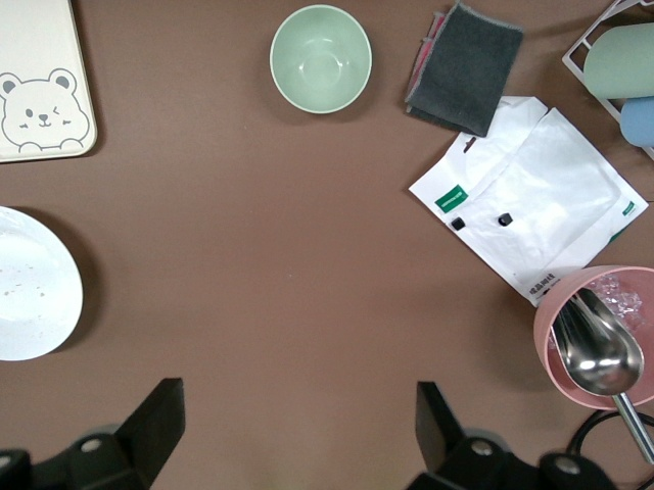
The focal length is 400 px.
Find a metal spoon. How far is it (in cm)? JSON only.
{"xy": [600, 352], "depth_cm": 53.4}
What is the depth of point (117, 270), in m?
0.57
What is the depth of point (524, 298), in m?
0.59
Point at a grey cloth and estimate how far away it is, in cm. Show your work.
Pixel: (455, 94)
Edge pixels: (427, 55), (504, 85)
Size in the image = sqrt((504 - 427)^2 + (85 - 55)^2) = 83 px
Actual size ≈ 10.8 cm
Distance from the camera = focal length * actual size / size in the image = 400 * 10.8 / 83 = 52.0 cm
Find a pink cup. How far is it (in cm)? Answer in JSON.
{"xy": [635, 278], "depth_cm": 53.3}
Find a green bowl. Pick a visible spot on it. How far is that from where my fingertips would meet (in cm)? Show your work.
Where the fingertips would meet: pixel (303, 390), depth ≈ 16.4 cm
Green bowl: pixel (321, 53), depth ≈ 50.3 cm
Ahead = object depth - fingertip depth = 50.3 - 16.4 = 33.9 cm
Right of the fingertips ≈ 0.0 cm
Down from the fingertips ≈ -30.7 cm
Distance = sqrt(ahead^2 + right^2 + down^2) = sqrt(33.9^2 + 0.0^2 + (-30.7)^2) = 45.7 cm
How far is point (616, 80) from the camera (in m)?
0.46
